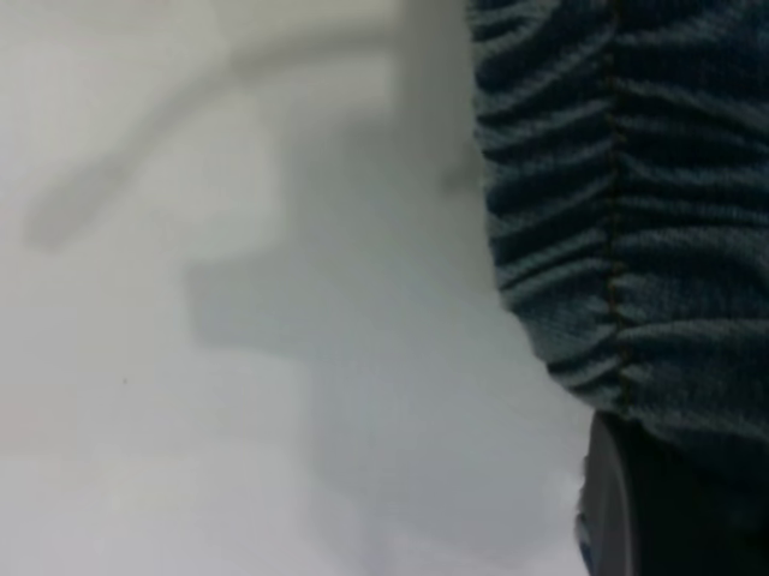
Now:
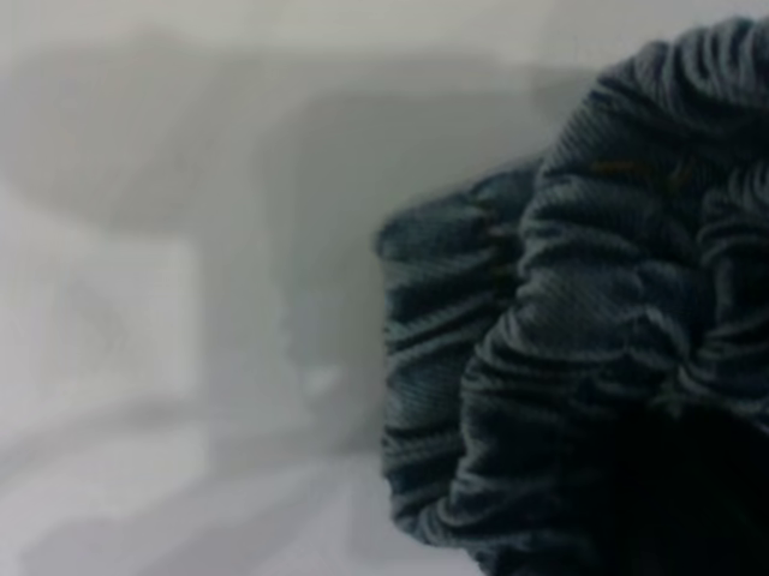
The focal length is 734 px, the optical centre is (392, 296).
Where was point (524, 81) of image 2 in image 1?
out of view
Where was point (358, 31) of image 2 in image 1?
out of view
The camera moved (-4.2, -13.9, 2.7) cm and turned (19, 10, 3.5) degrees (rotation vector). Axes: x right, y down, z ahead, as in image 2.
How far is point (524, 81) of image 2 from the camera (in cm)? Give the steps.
Same point in image 1: out of view, so can't triangulate
Estimated depth ≈ 23.4 cm
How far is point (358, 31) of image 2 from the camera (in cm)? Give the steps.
Same point in image 1: out of view, so can't triangulate
Estimated depth ≈ 22.5 cm
